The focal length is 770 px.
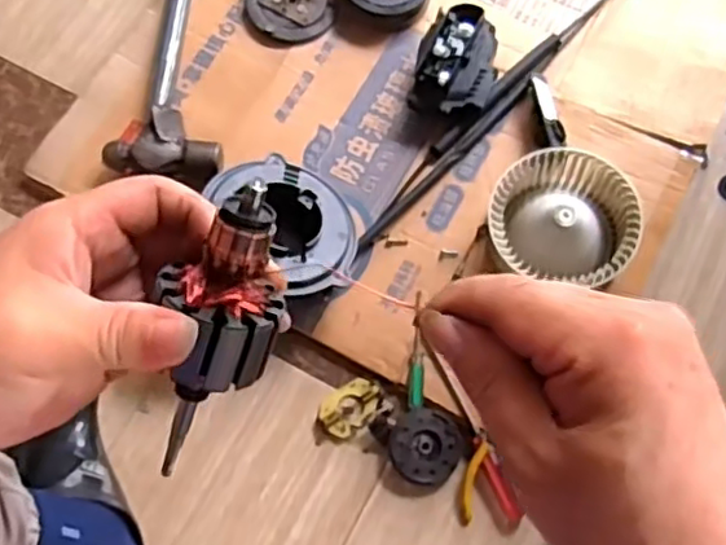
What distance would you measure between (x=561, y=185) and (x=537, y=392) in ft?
1.870

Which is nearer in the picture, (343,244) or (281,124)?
(343,244)

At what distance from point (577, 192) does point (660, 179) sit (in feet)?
0.352

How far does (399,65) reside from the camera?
34.62 inches

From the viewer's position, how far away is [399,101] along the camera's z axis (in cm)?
86.7

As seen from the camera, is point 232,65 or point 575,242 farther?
point 232,65

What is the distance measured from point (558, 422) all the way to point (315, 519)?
0.558m

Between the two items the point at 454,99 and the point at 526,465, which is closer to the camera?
the point at 526,465

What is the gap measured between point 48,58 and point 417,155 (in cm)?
45.3

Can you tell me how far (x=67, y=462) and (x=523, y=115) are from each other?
22.49 inches

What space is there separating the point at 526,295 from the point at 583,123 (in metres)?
0.651

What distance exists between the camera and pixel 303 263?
2.419 ft

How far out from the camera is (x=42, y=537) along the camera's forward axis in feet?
1.964

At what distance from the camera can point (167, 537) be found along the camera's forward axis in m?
0.743

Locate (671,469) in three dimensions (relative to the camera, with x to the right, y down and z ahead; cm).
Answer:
(8.8, 5.6, 21.9)

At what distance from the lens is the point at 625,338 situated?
0.222 m

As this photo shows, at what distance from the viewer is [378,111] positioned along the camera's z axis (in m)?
0.864

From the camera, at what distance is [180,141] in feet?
2.642

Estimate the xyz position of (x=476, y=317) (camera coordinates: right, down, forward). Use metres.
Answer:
(0.037, 0.015, 0.253)

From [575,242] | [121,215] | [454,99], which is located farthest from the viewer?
[454,99]

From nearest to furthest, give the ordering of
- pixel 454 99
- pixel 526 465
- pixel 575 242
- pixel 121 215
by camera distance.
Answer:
pixel 526 465 < pixel 121 215 < pixel 575 242 < pixel 454 99

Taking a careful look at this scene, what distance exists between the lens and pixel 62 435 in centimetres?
72.6

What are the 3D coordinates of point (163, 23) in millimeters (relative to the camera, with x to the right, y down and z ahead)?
(-230, -287, 890)
